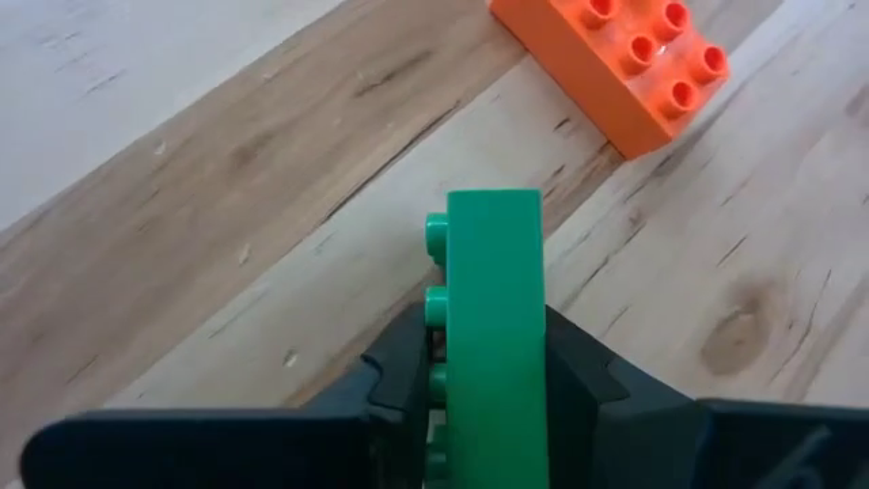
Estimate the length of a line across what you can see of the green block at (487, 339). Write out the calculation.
Actual size ≈ 1.9 cm
Endpoints: (447, 340), (544, 338)
Size in the image = √((544 - 447)² + (340 - 338)²) = 97 px
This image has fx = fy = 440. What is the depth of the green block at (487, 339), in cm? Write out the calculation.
Depth = focal length · actual size / size in the image = 440 · 1.9 / 97 = 8.6 cm
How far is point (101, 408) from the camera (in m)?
0.097
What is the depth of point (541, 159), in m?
0.129
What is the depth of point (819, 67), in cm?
15.8
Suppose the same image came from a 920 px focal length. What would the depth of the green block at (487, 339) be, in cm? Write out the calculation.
Depth = focal length · actual size / size in the image = 920 · 1.9 / 97 = 18.0 cm
